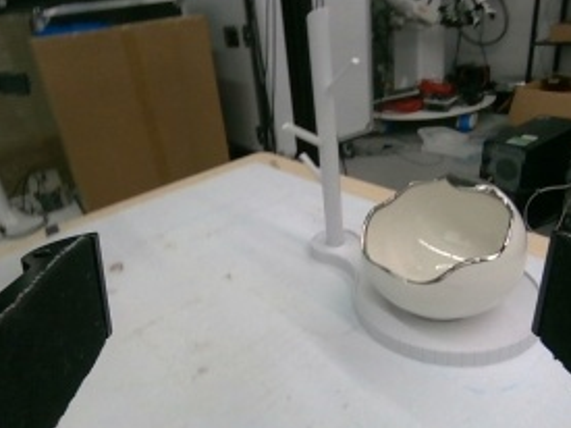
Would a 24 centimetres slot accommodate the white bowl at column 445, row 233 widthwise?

yep

